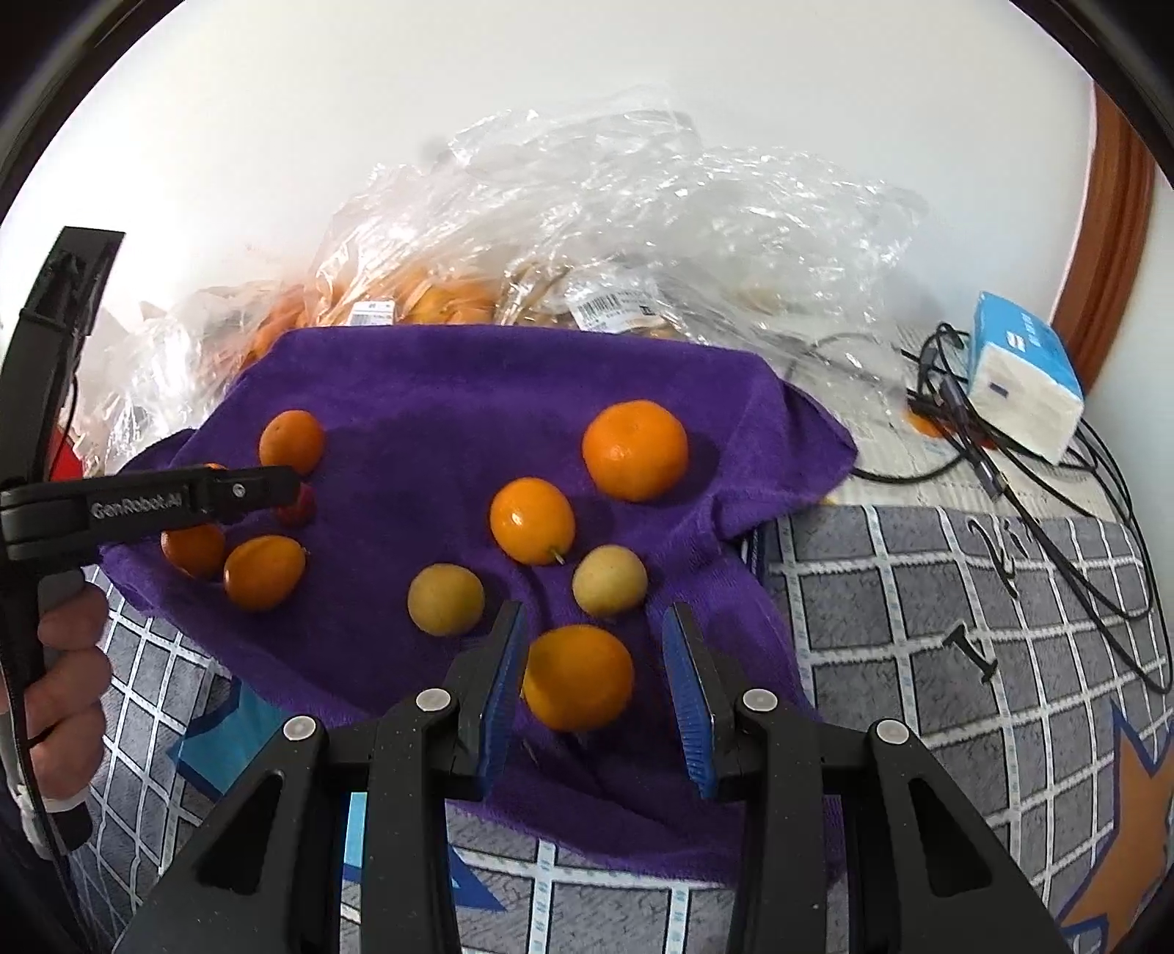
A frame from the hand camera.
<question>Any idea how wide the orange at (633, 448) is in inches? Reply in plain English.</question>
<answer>A gripper closing on the orange at (633, 448) needs an opening of about 1.6 inches.</answer>
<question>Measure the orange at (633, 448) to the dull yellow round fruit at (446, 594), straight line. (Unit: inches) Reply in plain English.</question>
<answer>The orange at (633, 448) and the dull yellow round fruit at (446, 594) sit about 3.4 inches from each other.</answer>
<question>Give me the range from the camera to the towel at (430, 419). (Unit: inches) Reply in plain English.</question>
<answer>In camera coordinates, the towel at (430, 419) has a depth of 9.2 inches.</answer>
